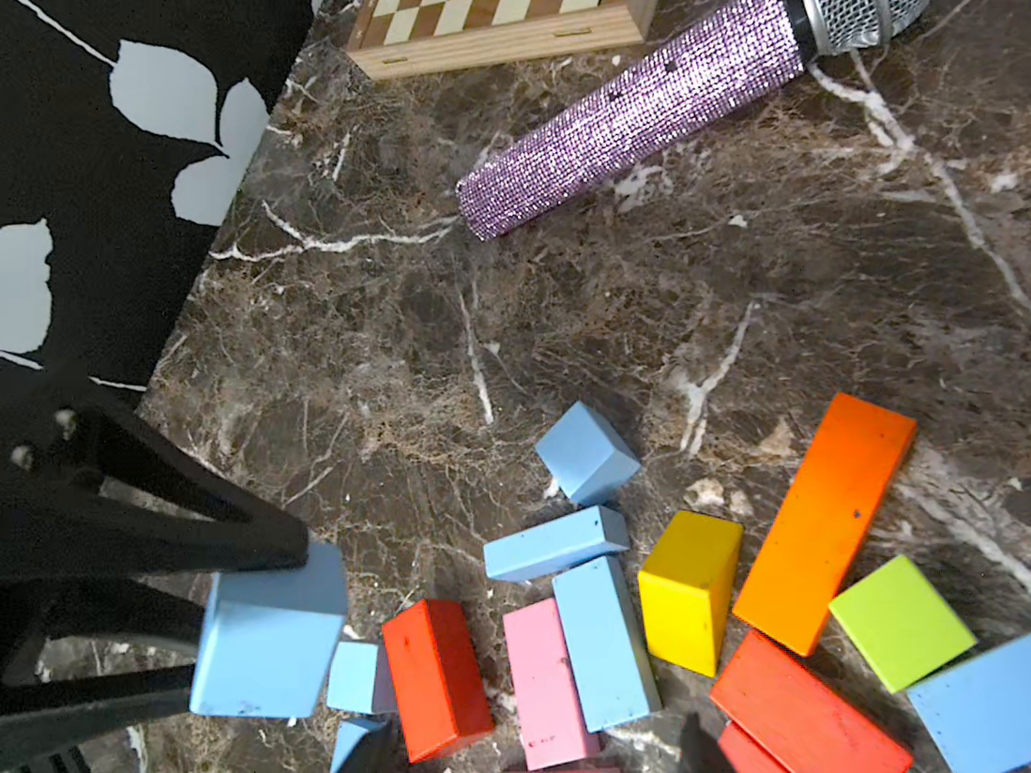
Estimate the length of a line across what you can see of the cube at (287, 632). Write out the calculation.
Physical size ≈ 3.0 cm
Opposite edges: (205, 617), (336, 642)
Size in the image = sqrt((336 - 205)^2 + (642 - 617)^2) = 133 px
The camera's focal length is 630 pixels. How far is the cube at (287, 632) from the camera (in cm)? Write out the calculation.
Distance = focal length * physical size / size in the image = 630 * 3.0 / 133 = 14.2 cm
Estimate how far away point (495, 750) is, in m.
0.29
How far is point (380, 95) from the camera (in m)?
0.49
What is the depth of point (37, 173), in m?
0.50
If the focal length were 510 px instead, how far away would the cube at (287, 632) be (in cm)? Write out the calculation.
Distance = focal length * physical size / size in the image = 510 * 3.0 / 133 = 11.5 cm
